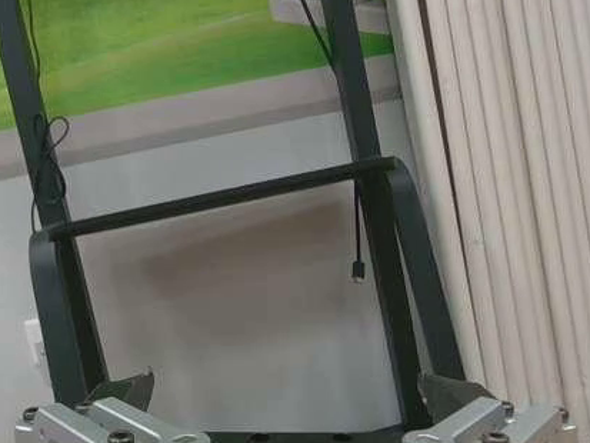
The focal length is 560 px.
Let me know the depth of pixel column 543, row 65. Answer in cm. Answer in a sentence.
The estimated depth of pixel column 543, row 65 from the camera is 97.0 centimetres.
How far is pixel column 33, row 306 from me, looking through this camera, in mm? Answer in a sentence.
Pixel column 33, row 306 sits 990 millimetres from the camera.
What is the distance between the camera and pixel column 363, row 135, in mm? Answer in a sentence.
The z-distance from the camera to pixel column 363, row 135 is 956 millimetres.
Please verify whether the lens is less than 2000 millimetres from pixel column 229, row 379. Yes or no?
Yes
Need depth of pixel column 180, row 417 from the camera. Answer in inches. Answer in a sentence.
From the viewpoint of this photo, pixel column 180, row 417 is 41.0 inches away.
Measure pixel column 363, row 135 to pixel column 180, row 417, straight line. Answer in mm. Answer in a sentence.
A straight line from pixel column 363, row 135 to pixel column 180, row 417 would be 623 millimetres long.
